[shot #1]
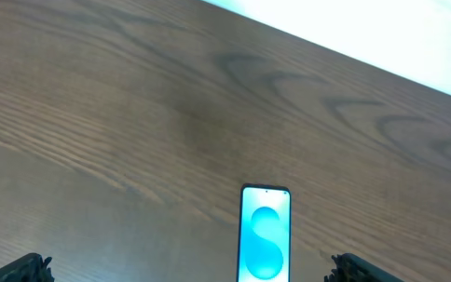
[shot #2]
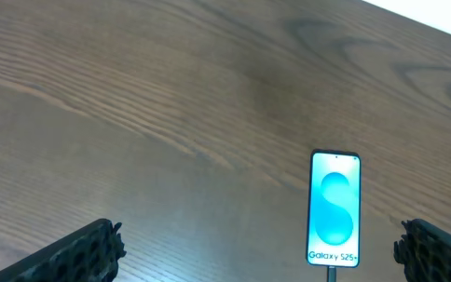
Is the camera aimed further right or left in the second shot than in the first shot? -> left
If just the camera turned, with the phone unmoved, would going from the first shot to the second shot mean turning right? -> no
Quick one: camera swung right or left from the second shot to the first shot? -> right
